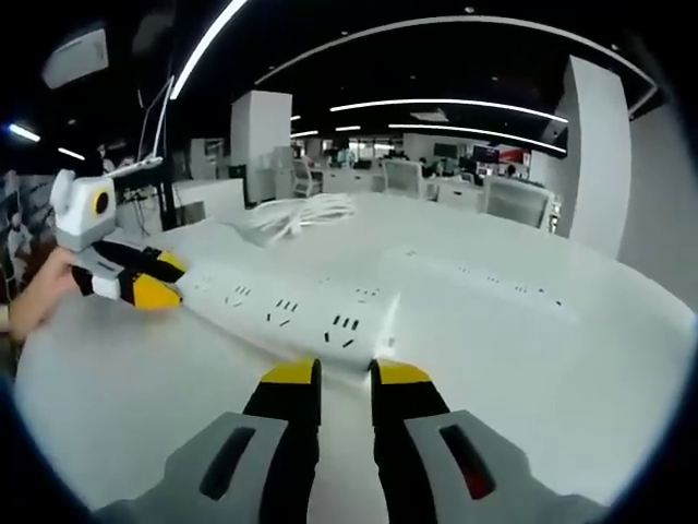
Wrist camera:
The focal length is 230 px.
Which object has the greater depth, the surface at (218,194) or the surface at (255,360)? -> The surface at (218,194)
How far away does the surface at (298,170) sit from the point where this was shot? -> 3.238 m
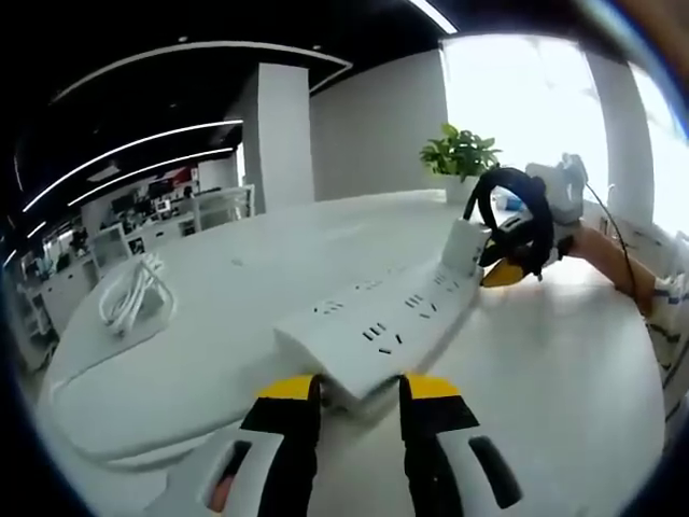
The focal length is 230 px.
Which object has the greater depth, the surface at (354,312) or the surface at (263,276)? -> The surface at (263,276)
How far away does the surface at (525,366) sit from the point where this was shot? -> 0.132 m
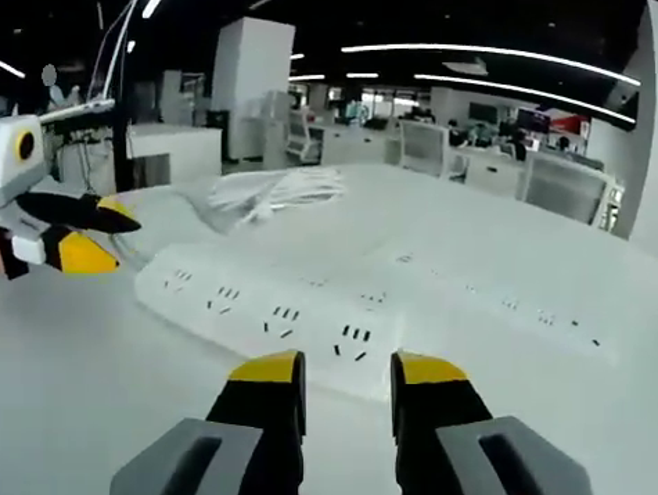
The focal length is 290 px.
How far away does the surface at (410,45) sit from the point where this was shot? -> 3.820 m
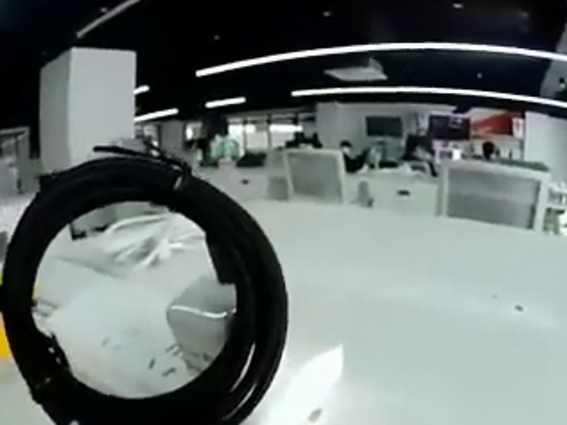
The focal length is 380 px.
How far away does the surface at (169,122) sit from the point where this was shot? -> 5.526 m
